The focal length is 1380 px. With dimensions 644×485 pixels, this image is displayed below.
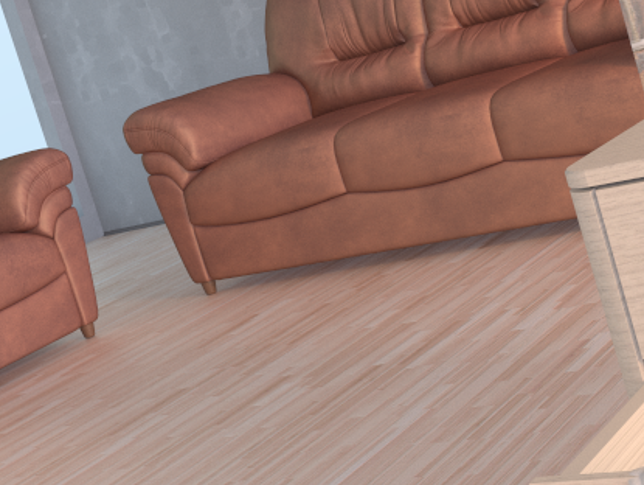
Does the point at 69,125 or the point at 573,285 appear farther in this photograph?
the point at 69,125

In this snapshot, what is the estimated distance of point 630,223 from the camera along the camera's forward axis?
1.06m

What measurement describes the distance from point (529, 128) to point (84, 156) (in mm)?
3959

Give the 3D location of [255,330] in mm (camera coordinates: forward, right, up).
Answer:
(3908, -181, -241)

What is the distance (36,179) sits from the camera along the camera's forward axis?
4.44m

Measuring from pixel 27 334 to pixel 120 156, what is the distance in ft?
9.46

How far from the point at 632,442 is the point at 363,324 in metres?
2.55

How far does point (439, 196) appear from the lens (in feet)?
13.1

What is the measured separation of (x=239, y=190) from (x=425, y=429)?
1944 millimetres

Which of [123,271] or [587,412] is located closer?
[587,412]

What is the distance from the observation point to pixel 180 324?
14.2ft

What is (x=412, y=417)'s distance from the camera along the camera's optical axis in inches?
105

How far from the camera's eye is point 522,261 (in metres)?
3.69

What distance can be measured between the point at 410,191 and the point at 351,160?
8.2 inches

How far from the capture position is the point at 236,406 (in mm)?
3175

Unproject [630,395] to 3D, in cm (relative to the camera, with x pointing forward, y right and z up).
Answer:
(111, 25, -13)

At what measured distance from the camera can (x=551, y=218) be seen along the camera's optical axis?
12.5 feet

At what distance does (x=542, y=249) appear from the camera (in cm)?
376

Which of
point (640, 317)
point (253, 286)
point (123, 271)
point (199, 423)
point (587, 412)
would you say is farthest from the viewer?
point (123, 271)

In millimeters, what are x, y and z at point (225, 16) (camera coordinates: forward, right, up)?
(6485, -449, 1058)

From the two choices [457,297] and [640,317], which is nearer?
[640,317]

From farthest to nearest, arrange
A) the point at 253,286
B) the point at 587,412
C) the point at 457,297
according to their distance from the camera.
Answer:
the point at 253,286
the point at 457,297
the point at 587,412

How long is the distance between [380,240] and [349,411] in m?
1.37
